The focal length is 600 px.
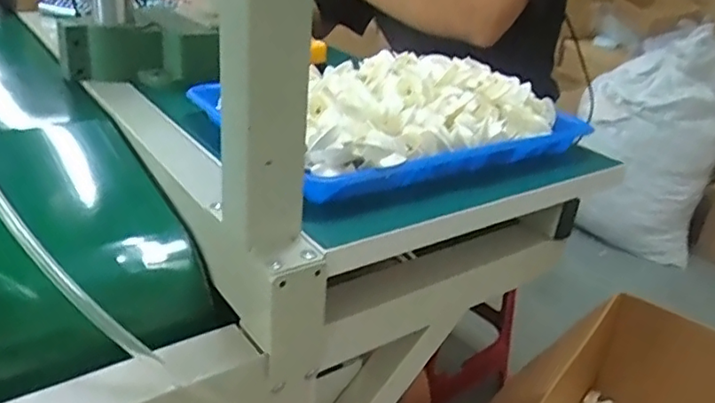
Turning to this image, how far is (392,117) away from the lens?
1.645 ft

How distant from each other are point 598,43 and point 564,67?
6.81 inches

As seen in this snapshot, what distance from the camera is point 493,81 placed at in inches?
24.18

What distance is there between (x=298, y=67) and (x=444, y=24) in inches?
18.59

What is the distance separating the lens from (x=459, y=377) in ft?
3.927

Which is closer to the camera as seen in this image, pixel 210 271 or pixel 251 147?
pixel 251 147

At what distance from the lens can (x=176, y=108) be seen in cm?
61.7

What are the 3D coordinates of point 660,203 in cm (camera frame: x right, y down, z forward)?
(95.2, 0.7, 188.5)

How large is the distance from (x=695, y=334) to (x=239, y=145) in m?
0.972

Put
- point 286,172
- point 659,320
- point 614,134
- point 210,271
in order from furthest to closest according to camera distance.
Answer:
point 614,134
point 659,320
point 210,271
point 286,172

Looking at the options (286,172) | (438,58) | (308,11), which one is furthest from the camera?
(438,58)

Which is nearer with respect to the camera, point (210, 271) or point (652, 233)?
point (210, 271)

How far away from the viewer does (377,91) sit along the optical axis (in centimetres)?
58.0

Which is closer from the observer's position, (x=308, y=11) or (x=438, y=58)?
(x=308, y=11)

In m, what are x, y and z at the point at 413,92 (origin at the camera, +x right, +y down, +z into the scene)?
(0.052, -0.100, 0.553)

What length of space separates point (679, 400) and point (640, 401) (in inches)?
2.75

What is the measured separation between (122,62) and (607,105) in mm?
1618

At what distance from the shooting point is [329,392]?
50.6cm

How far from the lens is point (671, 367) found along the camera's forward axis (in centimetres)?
110.8

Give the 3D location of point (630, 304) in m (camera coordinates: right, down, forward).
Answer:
(0.470, 0.176, 1.033)

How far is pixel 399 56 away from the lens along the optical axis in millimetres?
676

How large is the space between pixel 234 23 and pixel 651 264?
1.929 metres

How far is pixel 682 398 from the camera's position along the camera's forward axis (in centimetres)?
114.4
